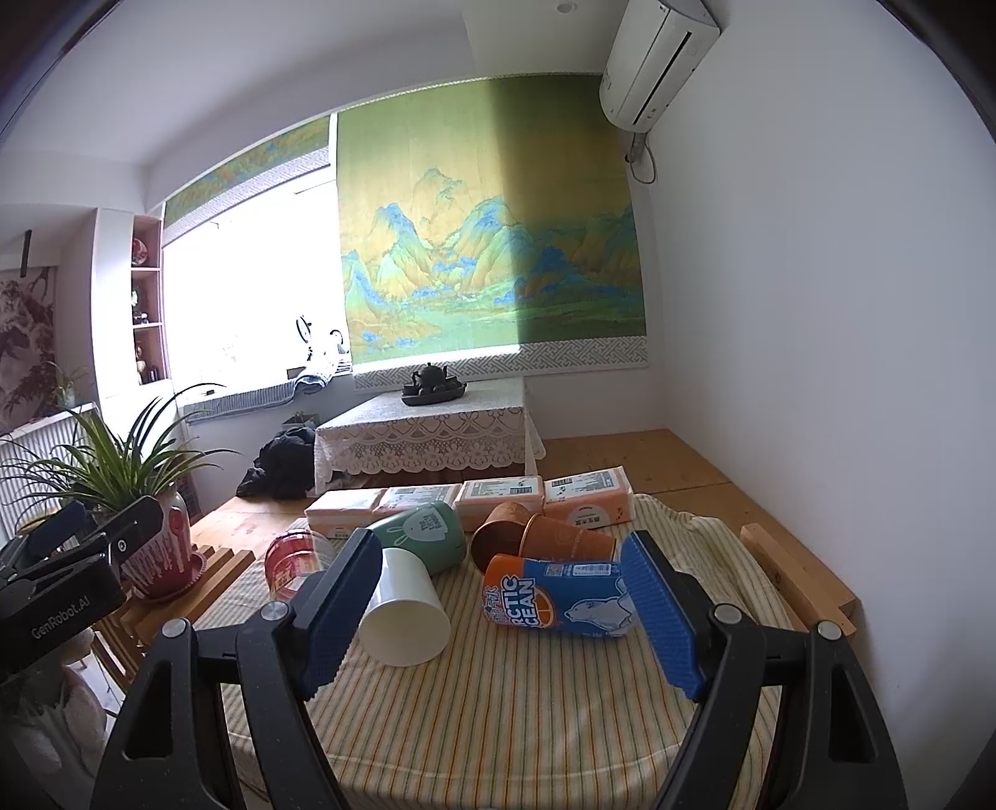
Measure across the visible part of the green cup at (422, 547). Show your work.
True size ~ 7.2 cm
Edges: (409, 510), (432, 574)
Apparent size = sqrt((432 - 409)**2 + (574 - 510)**2) = 68 px
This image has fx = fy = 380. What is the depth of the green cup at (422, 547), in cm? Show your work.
Distance from the camera = focal length * true size / apparent size = 380 * 7.2 / 68 = 40.2 cm
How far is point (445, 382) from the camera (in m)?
1.438
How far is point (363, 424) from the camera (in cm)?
119.2
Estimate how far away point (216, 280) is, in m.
2.389
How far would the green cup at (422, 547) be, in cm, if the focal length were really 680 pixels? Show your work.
Distance from the camera = focal length * true size / apparent size = 680 * 7.2 / 68 = 72.0 cm
